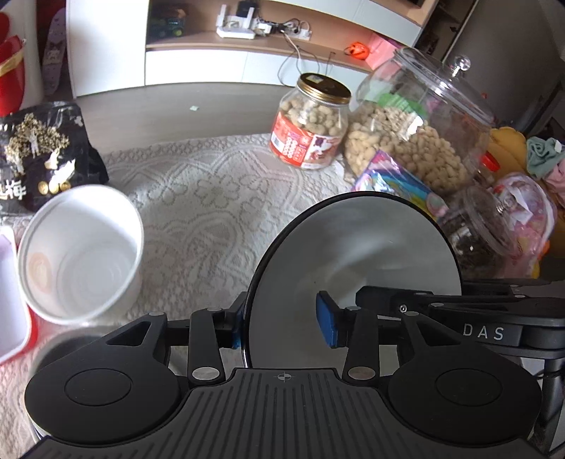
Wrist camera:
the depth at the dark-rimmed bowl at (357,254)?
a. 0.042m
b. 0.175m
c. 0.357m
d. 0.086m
b. 0.175m
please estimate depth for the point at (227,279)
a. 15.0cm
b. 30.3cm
b. 30.3cm
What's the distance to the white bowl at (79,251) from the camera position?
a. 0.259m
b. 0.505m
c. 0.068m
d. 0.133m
a. 0.259m
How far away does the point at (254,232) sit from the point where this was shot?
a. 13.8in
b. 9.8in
a. 13.8in
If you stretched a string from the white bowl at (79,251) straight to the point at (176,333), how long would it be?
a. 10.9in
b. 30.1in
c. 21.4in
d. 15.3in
a. 10.9in
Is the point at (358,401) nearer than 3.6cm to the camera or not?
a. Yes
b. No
b. No
